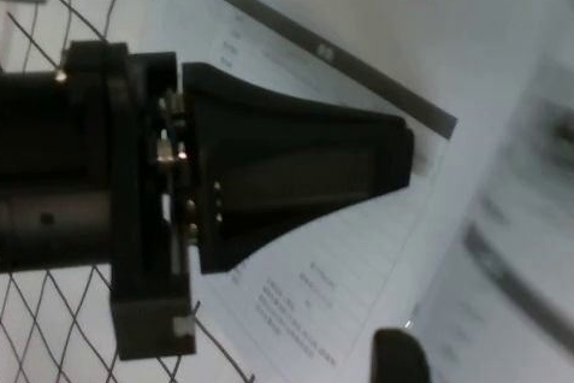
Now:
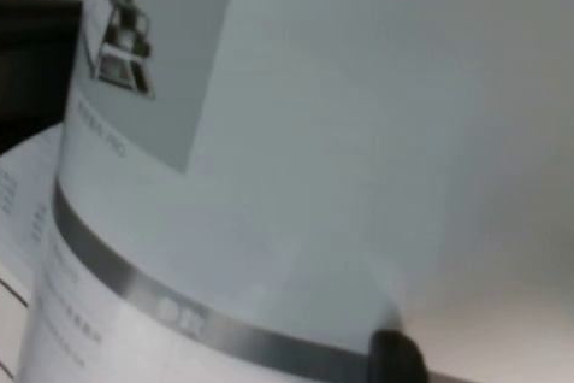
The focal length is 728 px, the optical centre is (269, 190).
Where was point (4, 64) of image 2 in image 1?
[287, 159]
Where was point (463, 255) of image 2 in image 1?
out of view
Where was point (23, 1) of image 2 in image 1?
[311, 105]
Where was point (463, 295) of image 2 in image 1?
out of view
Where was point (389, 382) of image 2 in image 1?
on the gripper
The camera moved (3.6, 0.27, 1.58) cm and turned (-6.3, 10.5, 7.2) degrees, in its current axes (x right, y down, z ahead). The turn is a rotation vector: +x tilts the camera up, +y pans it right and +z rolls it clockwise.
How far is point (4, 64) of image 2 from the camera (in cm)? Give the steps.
In image 1: (287, 159)
Lens distortion: small
Corrected for the turn = (287, 159) rotated by (6.3, -10.5, -7.2) degrees = (143, 84)
Shift in x = 143 - 4 = 139 px
Pixels from centre = 143 - 269 = -126 px
Depth = (focal length * move right - pixels from centre * move ahead) / shift = (728 * 3.6 - (-126) * 1.58) / 139 = (2620.8 - (-199.08)) / 139 = 2819.88 / 139 = 20.3 cm
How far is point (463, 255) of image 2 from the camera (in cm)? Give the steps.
In image 1: out of view, so can't triangulate
Estimated depth ~ 11.5 cm
